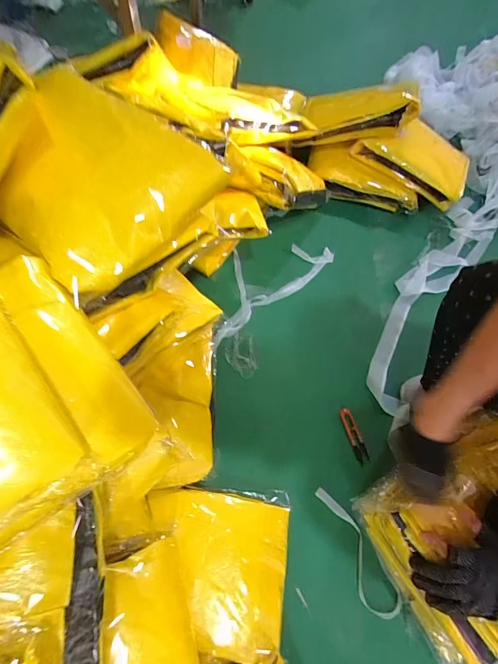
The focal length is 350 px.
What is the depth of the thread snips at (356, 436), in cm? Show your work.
Edge pixels: (342, 408), (365, 461)
True size ≈ 12.7 cm
Size in the image = sqrt((365 - 342)^2 + (461 - 408)^2) = 58 px
Distance = focal length * true size / size in the image = 350 * 12.7 / 58 = 76.6 cm
